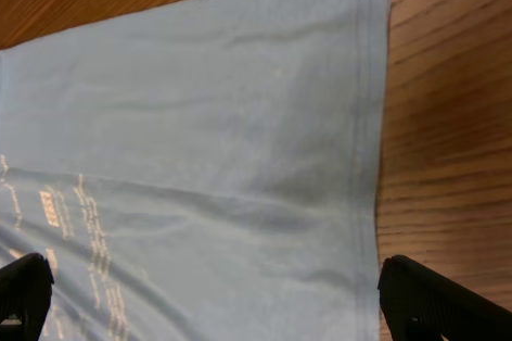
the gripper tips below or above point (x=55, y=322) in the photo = above
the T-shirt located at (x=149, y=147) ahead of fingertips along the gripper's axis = 19 centimeters
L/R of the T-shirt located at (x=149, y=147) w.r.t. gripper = left
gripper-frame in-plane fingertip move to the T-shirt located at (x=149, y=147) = left 6 centimeters / down 5 centimeters
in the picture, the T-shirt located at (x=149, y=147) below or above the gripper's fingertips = above
